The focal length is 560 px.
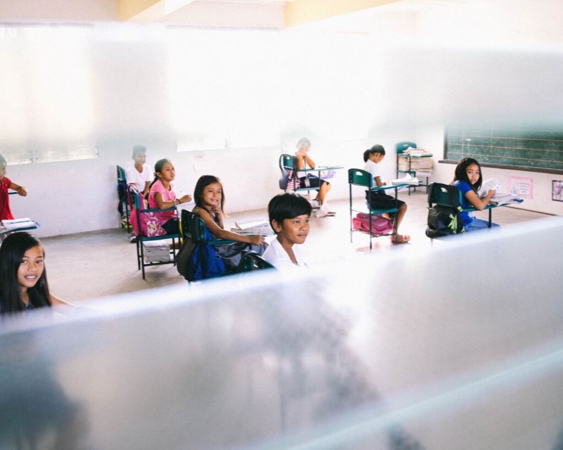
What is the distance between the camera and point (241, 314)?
30 cm

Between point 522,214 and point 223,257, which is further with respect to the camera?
point 522,214

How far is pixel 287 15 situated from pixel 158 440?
37cm

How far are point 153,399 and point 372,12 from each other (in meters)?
0.48

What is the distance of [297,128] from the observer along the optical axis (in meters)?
0.37

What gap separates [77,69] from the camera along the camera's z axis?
30cm

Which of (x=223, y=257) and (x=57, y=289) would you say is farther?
(x=57, y=289)

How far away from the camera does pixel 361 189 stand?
8763mm

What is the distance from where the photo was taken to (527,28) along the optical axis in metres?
0.76

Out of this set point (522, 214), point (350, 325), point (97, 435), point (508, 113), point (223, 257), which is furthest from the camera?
point (522, 214)

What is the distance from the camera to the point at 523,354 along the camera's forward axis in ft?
1.20

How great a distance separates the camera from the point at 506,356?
36cm

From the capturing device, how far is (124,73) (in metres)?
0.32

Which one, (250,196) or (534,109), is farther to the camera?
(250,196)

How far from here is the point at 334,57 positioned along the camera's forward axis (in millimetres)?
394

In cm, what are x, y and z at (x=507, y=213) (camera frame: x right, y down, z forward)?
(294, -14, 727)

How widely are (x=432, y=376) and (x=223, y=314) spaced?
0.43 ft

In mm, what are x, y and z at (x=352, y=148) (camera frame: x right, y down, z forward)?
(55, -60, 441)

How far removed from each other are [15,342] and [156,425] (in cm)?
7

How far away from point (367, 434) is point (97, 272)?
536cm

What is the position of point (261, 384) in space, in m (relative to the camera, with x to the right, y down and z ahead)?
(-0.01, 0.08, 0.29)

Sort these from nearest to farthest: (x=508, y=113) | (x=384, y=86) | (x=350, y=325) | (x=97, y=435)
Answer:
(x=97, y=435)
(x=350, y=325)
(x=384, y=86)
(x=508, y=113)

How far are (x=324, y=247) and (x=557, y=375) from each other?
5544 millimetres
